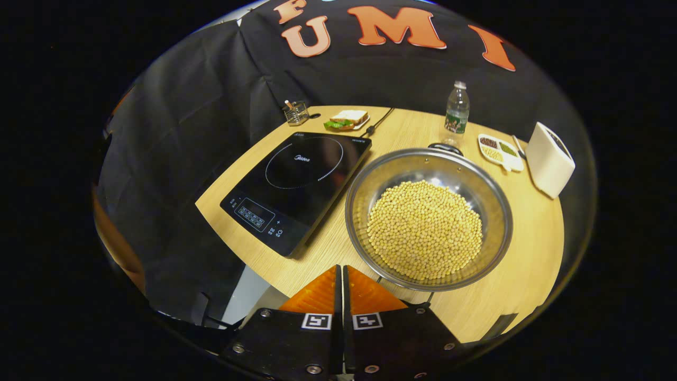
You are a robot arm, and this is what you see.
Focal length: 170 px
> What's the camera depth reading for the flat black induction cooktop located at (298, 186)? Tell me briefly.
Depth: 32.0 cm.
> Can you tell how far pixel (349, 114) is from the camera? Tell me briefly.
Close to 54.2 cm.
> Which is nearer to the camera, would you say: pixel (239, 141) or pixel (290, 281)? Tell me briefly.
Should be pixel (290, 281).
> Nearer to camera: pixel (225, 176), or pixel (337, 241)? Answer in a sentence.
Pixel (337, 241) sits closer.
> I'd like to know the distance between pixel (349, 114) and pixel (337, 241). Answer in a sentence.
They're about 49.1 cm apart.
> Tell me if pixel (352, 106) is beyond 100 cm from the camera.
no
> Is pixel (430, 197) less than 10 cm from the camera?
no
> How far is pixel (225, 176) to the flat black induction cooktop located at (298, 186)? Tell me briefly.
approx 37.2 cm
